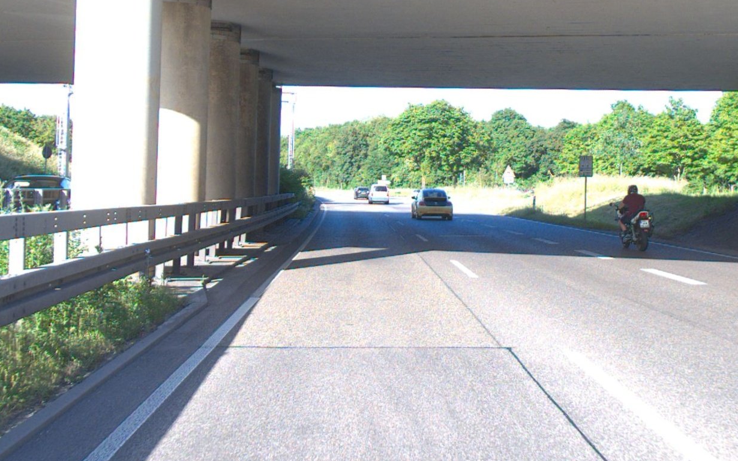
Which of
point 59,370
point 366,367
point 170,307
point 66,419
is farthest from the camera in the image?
point 170,307

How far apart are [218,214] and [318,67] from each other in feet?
46.4

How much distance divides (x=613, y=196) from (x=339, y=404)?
50309 mm

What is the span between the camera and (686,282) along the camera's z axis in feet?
54.1

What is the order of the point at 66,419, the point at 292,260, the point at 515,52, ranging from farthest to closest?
1. the point at 515,52
2. the point at 292,260
3. the point at 66,419

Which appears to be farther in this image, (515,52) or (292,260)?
(515,52)

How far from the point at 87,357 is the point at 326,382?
6.51 ft

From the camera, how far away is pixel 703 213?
128 feet

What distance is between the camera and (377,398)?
24.0 ft

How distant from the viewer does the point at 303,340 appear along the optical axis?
10147 millimetres

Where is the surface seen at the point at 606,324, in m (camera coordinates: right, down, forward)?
(2.78, 1.05, 11.31)

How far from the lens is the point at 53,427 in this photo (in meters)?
6.27

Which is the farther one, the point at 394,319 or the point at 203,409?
the point at 394,319

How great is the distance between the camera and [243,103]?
3031cm

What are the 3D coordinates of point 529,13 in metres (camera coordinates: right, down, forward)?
(3.54, -4.57, 21.13)

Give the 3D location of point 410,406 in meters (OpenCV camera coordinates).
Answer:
(0.30, 1.21, 7.04)

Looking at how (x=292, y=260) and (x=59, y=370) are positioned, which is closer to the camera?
(x=59, y=370)

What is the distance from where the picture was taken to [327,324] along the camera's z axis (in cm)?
1140

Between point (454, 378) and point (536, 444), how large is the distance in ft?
6.89

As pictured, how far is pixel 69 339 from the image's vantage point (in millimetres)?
8219

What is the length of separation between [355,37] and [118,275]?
17.2 m

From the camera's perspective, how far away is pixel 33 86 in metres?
47.8

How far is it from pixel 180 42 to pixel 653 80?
18.6m
